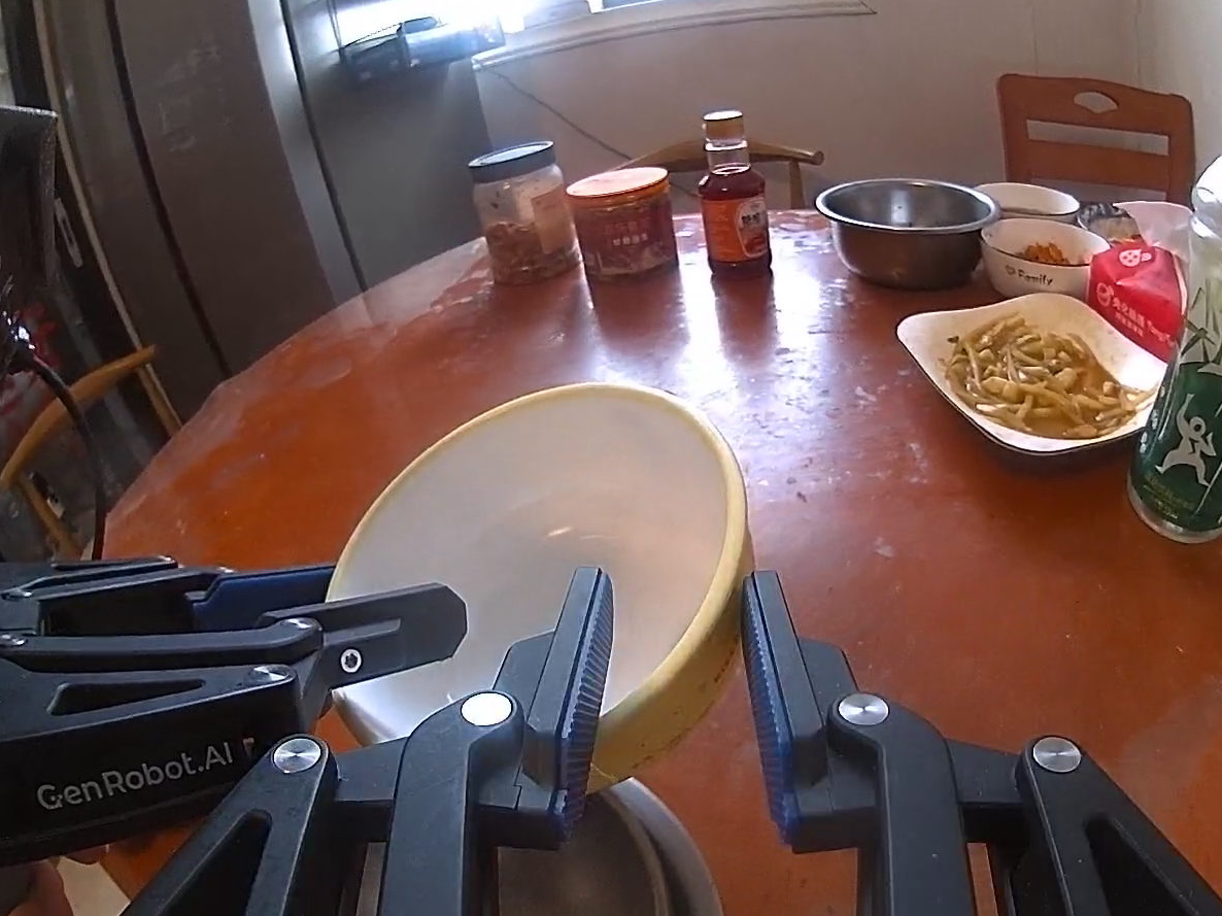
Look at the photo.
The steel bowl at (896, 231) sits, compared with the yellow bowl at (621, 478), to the right in the photo.
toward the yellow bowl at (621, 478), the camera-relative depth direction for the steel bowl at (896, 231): closer
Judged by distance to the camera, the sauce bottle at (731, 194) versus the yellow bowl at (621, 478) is farther.
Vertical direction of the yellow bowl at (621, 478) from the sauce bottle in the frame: down
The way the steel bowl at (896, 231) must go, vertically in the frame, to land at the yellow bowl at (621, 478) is down.
